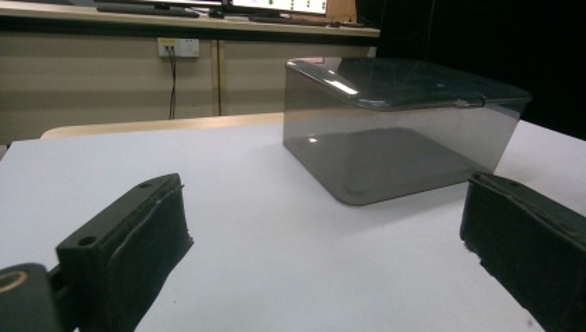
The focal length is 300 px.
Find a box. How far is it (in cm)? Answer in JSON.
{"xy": [401, 130], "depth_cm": 25.3}
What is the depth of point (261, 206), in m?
0.268
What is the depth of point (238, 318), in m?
0.173
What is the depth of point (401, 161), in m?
0.271
